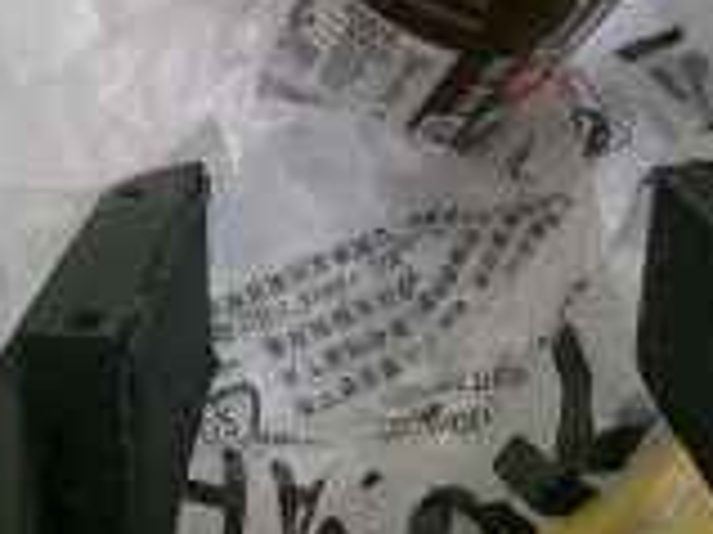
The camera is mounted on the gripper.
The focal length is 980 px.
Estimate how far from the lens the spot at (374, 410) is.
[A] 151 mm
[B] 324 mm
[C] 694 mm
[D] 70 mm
[A]
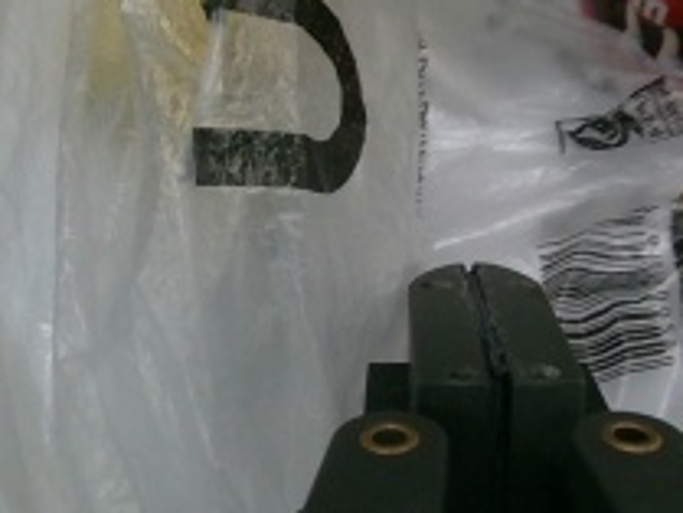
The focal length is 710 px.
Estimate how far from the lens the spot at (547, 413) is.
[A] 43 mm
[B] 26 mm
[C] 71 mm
[C]
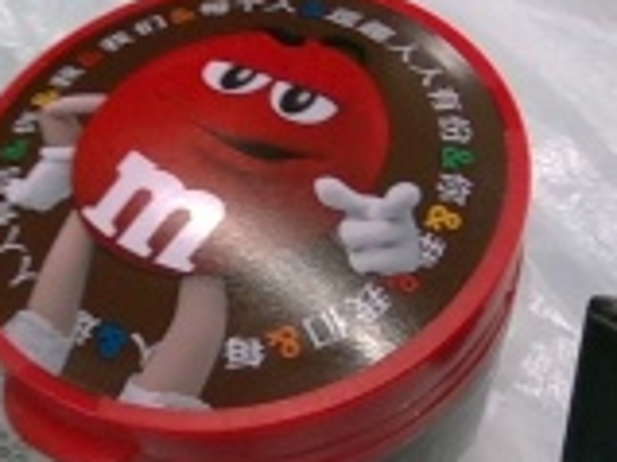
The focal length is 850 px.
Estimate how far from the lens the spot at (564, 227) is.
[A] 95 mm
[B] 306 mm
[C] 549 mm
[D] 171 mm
[D]
